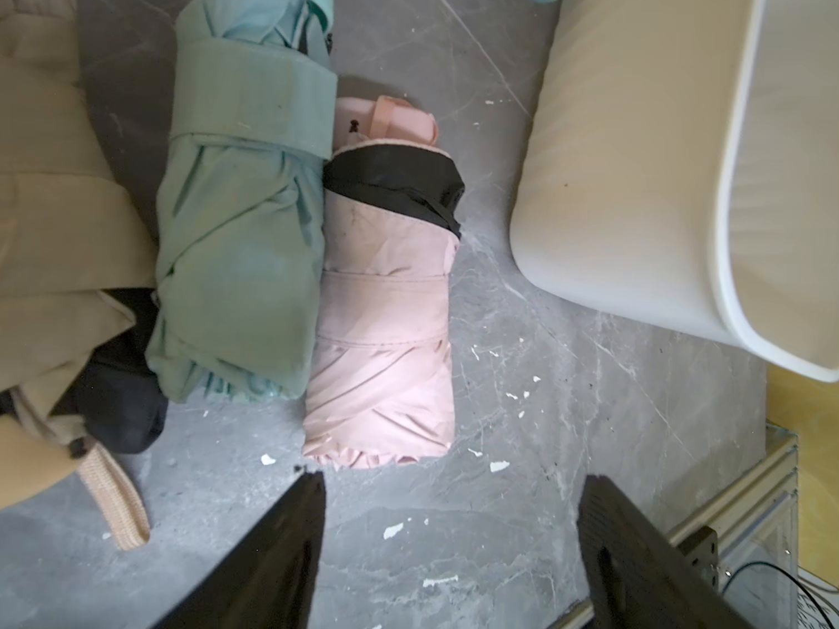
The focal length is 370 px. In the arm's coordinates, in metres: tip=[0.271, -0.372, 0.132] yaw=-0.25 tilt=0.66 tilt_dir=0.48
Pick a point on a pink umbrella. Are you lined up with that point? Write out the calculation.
Pink umbrella: at (385, 330)
Where the gripper would land if it went straight down: (360, 404)
Gap right in the image ~ 0.010 m
Gap up in the image ~ 0.029 m
Image right, in the arm's axes = (cos(yaw), sin(yaw)) = (cos(-0.25), sin(-0.25)) = (0.969, -0.247)
Image up, in the arm's axes = (-sin(yaw), cos(yaw)) = (0.247, 0.969)
Move = gap right * image right + gap up * image up = 0.010 * (0.969, -0.247) + 0.029 * (0.247, 0.969) = (0.017, 0.026) m
Goal = tip + move = (0.271, -0.372) + (0.017, 0.026) = (0.288, -0.346) m
Distance to move = sqrt(0.017**2 + 0.026**2) = 0.031 m
Lined up (within 0.02 m)? 0.031 >= 0.02, so no
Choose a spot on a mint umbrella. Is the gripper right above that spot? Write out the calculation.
Mint umbrella: at (239, 238)
Where the gripper would land if it went straight down: (360, 404)
Gap right in the image ~ -0.044 m
Gap up in the image ~ 0.064 m
Image right, in the arm's axes = (cos(yaw), sin(yaw)) = (cos(-0.25), sin(-0.25)) = (0.969, -0.247)
Image up, in the arm's axes = (-sin(yaw), cos(yaw)) = (0.247, 0.969)
Move = gap right * image right + gap up * image up = -0.044 * (0.969, -0.247) + 0.064 * (0.247, 0.969) = (-0.027, 0.073) m
Goal = tip + move = (0.271, -0.372) + (-0.027, 0.073) = (0.244, -0.299) m
Distance to move = sqrt((-0.027)**2 + 0.073**2) = 0.078 m
Lined up (within 0.02 m)? 0.078 >= 0.02, so no
